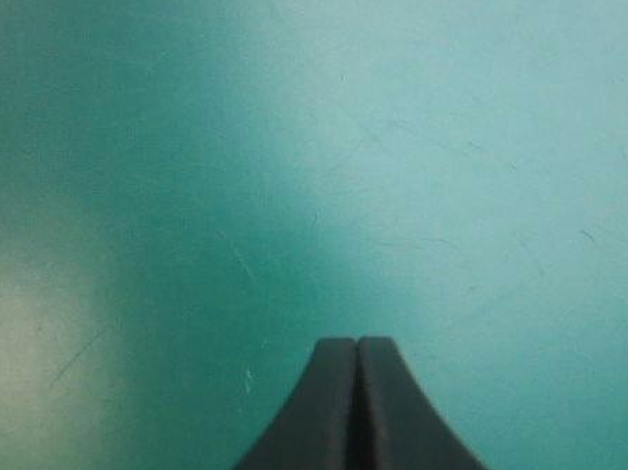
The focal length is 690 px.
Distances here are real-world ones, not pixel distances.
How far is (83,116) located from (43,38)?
0.110ft

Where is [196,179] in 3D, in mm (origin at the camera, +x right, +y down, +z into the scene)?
(-46, -22, 275)

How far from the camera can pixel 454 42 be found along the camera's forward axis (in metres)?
0.276

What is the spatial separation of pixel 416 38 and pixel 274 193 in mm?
86

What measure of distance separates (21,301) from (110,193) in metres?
0.053

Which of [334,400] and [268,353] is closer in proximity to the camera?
[334,400]

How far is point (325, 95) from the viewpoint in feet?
0.904

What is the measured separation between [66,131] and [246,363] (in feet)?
0.375

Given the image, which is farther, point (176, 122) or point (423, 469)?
point (176, 122)

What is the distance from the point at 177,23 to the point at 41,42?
0.172ft

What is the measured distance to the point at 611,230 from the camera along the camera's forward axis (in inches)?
11.01

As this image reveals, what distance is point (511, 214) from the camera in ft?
0.914

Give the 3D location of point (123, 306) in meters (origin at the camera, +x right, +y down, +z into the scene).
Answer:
(-0.074, 0.027, 0.275)

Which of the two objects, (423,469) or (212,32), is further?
(212,32)

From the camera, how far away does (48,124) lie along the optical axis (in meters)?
0.273

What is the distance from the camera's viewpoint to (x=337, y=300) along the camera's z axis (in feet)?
0.909

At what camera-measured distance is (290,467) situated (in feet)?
0.258

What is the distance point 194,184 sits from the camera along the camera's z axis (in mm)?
275

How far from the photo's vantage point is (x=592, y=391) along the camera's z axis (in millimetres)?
281

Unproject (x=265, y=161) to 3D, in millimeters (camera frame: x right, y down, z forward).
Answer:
(-19, -30, 275)
